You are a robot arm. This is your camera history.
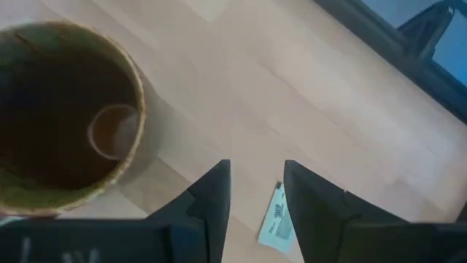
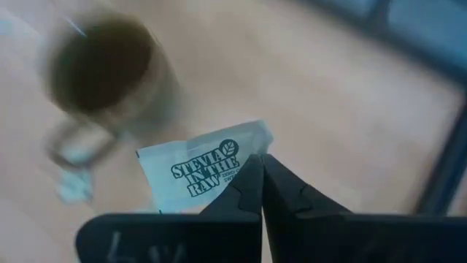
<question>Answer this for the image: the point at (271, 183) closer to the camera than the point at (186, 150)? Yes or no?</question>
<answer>Yes</answer>
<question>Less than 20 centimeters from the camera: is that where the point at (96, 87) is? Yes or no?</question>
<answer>No</answer>
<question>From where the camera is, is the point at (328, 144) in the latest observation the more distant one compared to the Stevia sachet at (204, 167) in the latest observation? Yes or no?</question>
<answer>Yes</answer>
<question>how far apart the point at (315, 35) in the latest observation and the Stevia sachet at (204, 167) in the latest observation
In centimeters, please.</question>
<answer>Roughly 29.3 centimeters</answer>
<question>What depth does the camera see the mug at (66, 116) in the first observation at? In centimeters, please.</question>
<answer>Roughly 18.5 centimeters</answer>
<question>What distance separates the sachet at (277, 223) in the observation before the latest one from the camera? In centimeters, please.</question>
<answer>Roughly 23.6 centimeters</answer>
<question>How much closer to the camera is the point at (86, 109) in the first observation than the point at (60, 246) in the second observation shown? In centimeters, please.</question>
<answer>6.8 centimeters</answer>
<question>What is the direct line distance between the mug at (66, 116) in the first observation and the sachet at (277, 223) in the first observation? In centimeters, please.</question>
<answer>Roughly 21.3 centimeters</answer>
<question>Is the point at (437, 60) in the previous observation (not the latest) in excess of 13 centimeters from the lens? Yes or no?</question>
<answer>Yes</answer>
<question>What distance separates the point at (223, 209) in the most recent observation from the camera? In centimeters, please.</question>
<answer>Roughly 6.1 centimeters</answer>
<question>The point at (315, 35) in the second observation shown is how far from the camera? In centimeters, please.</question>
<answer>Roughly 32.9 centimeters</answer>
